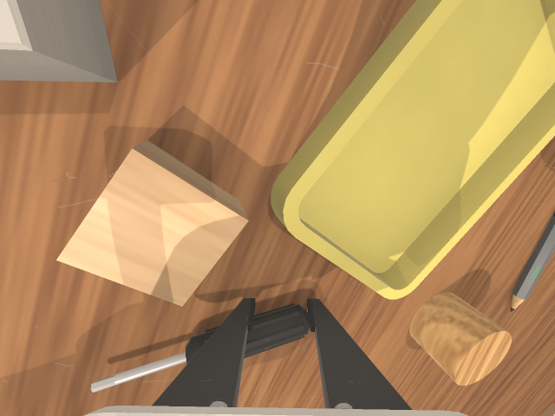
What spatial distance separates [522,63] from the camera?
0.127 meters

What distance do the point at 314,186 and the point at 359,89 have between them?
44mm

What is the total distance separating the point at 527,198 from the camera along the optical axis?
174 mm

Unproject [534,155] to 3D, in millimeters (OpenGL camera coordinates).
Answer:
(138, 28, -131)

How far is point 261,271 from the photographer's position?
0.128 meters

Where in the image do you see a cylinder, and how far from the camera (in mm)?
[460,338], 156 mm

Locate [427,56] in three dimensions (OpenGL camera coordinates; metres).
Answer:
(0.068, 0.068, -0.110)

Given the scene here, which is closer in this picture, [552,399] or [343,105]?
[343,105]

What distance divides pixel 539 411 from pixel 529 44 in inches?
21.43

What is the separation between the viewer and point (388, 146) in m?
0.120

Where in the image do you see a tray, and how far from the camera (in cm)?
(424, 139), 12.5 cm

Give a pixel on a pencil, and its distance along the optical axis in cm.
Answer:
[535, 265], 19.9 cm

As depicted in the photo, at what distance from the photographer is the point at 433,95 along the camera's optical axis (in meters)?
0.118

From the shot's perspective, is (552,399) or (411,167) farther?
(552,399)

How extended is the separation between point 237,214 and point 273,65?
0.060 meters

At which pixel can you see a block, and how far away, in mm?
[156,227], 80 mm

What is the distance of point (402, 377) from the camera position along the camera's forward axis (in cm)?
21.2

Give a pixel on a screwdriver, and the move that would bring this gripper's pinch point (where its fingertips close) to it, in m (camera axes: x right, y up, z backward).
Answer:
(259, 340), offset (-0.011, -0.017, 0.007)

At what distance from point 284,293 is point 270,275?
0.055 ft

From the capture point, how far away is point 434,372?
226 millimetres

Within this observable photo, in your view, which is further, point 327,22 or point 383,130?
point 383,130

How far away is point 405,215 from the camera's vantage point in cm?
14.0
